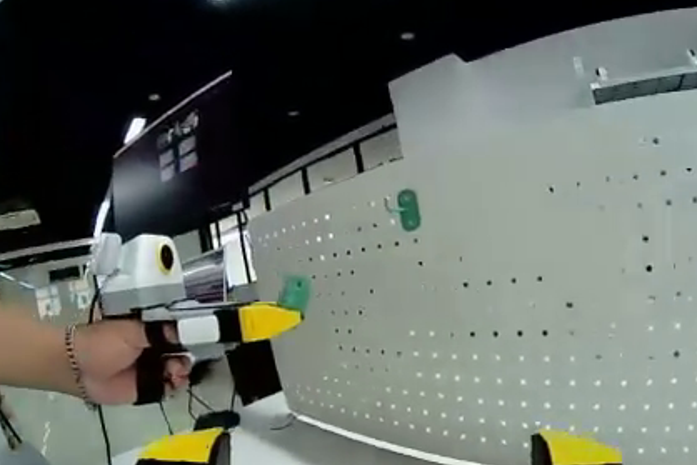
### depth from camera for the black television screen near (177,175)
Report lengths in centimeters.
78.5

